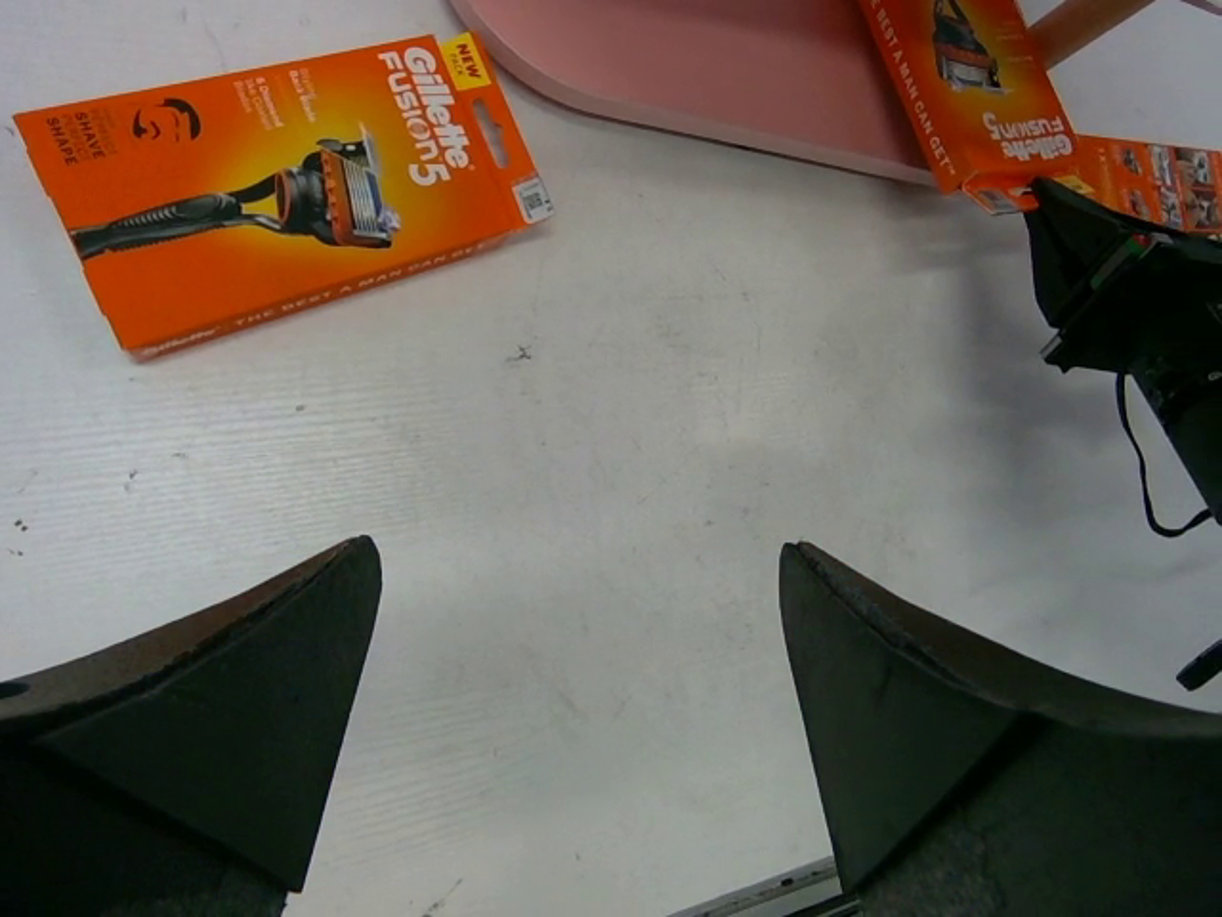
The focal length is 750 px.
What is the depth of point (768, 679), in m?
0.41
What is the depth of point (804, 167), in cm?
45.3
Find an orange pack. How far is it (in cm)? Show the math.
Pixel: (231, 201)
Edges: (73, 239), (505, 104)
Apparent span = √((505 − 73)² + (239 − 104)²) = 453 px
True span ≈ 19.5 cm
Depth = focal length × true span ÷ apparent span = 750 × 19.5 ÷ 453 = 32.3 cm
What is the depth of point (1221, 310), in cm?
34.3
